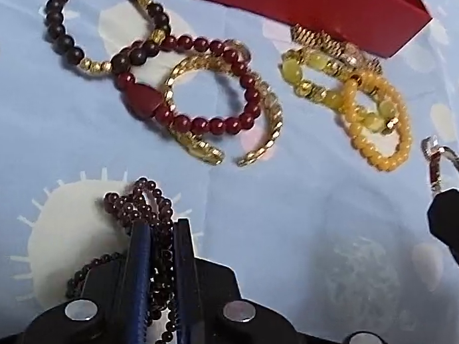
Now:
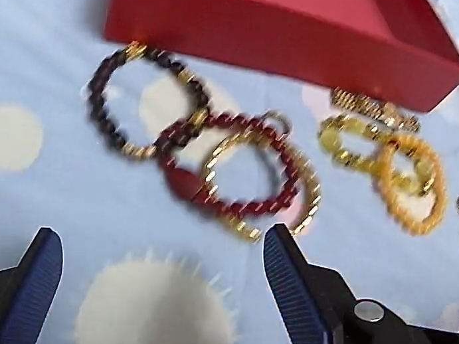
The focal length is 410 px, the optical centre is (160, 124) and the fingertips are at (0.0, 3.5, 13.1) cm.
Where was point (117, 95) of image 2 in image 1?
[75, 16]
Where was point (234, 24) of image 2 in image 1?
out of view
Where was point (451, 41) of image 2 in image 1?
out of view
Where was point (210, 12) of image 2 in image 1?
out of view
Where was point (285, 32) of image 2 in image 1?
out of view
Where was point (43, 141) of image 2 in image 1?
out of view
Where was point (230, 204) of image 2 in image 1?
[191, 119]
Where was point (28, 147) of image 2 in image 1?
out of view
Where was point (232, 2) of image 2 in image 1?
out of view
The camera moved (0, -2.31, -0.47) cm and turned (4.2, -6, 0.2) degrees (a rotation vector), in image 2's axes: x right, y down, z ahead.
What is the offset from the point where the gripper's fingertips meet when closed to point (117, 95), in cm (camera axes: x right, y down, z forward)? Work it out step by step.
In image 1: (75, 16)
Lens distortion: too large to triangulate
Depth by eye ≈ 19.7 cm
Right of the camera = (x - centre x) × depth / focal length = (117 - 160) × 19.7 / 410 = -2.1 cm
Down from the camera = (y - centre y) × depth / focal length = (95 - 124) × 19.7 / 410 = -1.4 cm
From the fingertips = (right, down, depth) - fingertips = (-2.1, -1.4, 19.7) - (0.0, 3.5, 13.1) = (-2.1, -4.9, 6.6) cm
Would the fingertips close on that exact spot? no
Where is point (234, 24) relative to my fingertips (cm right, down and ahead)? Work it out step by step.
In image 1: out of view, so can't triangulate
Depth by eye ≈ 20.1 cm
Right of the camera ≈ 3.8 cm
Down from the camera ≈ -5.1 cm
From the fingertips = (right, down, depth) - fingertips = (3.8, -5.1, 20.1) - (0.0, 3.5, 13.1) = (3.8, -8.6, 7.0) cm
Would the fingertips close on that exact spot? no
